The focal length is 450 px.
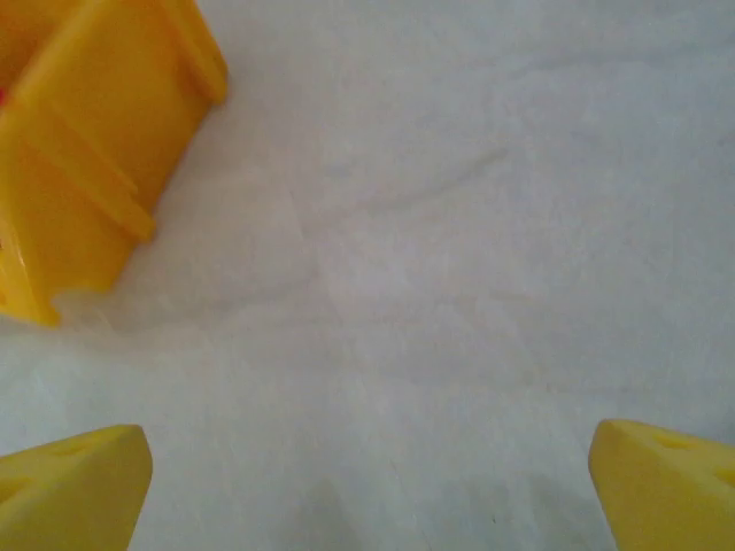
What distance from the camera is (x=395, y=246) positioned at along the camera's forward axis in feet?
0.603

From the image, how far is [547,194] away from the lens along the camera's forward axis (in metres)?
0.182

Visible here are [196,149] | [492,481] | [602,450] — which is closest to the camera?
[602,450]

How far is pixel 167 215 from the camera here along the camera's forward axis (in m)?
0.216

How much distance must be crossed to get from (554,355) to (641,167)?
8.9 cm

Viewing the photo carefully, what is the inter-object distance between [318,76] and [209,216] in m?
0.099

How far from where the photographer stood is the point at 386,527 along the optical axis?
137 millimetres

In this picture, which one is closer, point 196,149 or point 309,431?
point 309,431

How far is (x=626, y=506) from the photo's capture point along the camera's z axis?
83mm

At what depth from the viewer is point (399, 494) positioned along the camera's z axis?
14.1 cm

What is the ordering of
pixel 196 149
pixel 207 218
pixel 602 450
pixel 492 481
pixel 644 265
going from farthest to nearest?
pixel 196 149 > pixel 207 218 > pixel 644 265 > pixel 492 481 > pixel 602 450

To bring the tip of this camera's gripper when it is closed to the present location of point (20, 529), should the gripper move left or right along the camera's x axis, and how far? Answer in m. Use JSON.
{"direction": "left", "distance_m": 0.048}

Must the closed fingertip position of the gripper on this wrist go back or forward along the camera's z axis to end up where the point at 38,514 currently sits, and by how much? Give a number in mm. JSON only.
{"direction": "back", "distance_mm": 29}

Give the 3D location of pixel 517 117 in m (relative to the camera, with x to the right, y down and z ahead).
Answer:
(0.070, -0.072, 0.203)

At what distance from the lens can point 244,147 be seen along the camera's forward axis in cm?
22.8

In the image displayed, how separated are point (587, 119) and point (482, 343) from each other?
0.114 metres

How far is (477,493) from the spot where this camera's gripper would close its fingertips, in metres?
0.064

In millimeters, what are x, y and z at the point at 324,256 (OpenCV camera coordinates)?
(-16, -9, 188)

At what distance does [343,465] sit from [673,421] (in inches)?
4.06

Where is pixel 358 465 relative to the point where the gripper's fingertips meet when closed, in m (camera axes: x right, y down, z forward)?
(-0.003, 0.027, 0.055)

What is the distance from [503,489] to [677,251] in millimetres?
105

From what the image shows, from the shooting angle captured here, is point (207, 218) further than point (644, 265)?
Yes

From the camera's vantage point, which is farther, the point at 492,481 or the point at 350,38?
the point at 350,38

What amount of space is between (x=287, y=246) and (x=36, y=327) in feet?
0.391

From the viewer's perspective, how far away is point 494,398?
0.490 feet

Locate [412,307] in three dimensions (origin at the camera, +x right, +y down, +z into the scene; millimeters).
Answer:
(19, 11, 170)

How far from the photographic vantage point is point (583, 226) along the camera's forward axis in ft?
0.564
